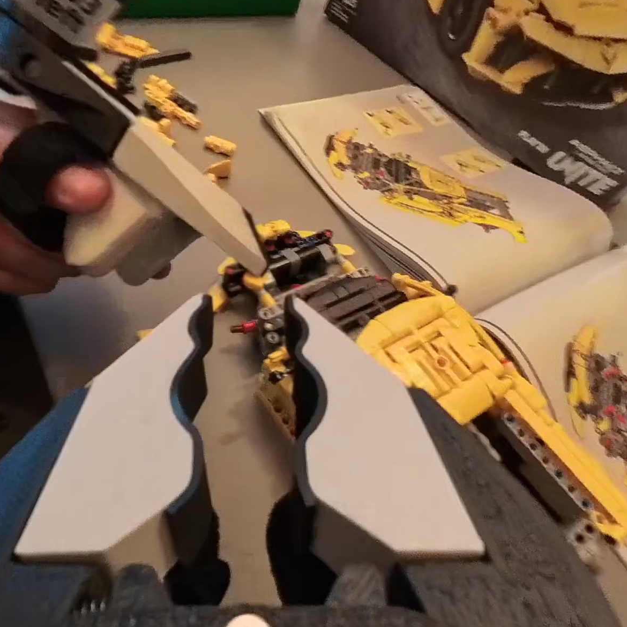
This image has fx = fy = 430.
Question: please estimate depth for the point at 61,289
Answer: I'd estimate 0.250 meters.

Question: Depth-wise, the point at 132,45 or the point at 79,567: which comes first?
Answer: The nearer one is the point at 79,567.

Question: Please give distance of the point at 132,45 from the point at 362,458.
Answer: 0.470 meters or so.

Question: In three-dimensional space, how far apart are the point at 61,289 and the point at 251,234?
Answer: Around 0.165 meters, point to point.

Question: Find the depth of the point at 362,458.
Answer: Approximately 0.078 meters.

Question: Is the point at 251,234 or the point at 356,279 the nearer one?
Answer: The point at 251,234 sits closer.

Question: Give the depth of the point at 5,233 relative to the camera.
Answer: Approximately 0.171 meters.

